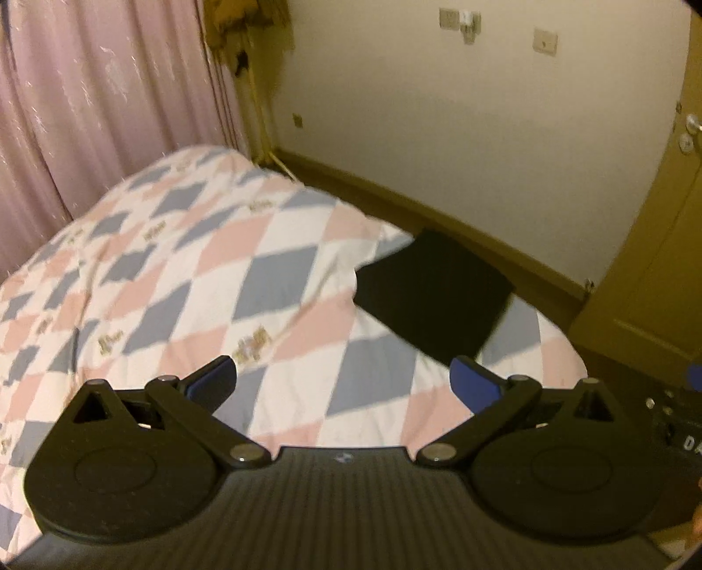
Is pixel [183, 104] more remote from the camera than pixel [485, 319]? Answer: Yes
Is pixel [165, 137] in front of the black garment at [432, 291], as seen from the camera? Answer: No
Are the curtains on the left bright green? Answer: No, they are pink.
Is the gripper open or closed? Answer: The gripper is open, with its two fingers spread apart.
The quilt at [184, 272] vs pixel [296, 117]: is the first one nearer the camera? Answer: Yes
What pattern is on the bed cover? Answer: It has a diamond pattern in pink, grey and white.
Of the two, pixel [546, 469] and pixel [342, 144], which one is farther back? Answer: Pixel [342, 144]
